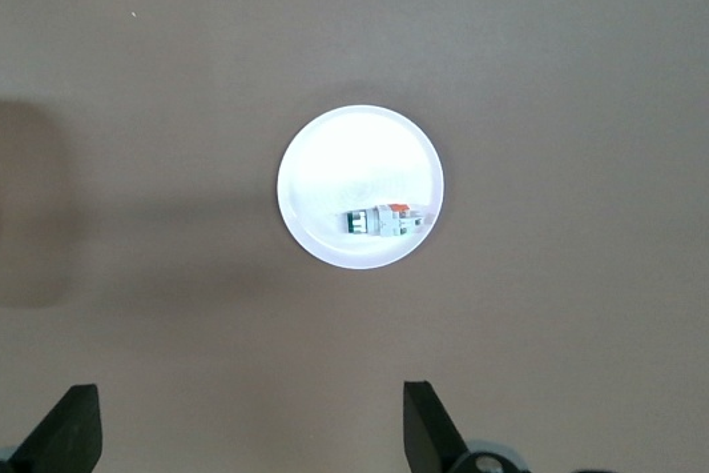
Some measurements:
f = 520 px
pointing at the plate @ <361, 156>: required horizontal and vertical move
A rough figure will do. 99 mm right, 65 mm up.
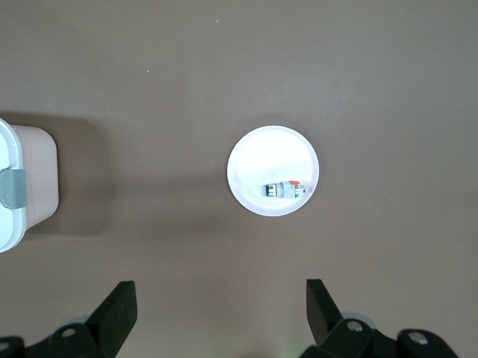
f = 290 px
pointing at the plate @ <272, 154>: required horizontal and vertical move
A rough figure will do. 81 mm right, 62 mm up.
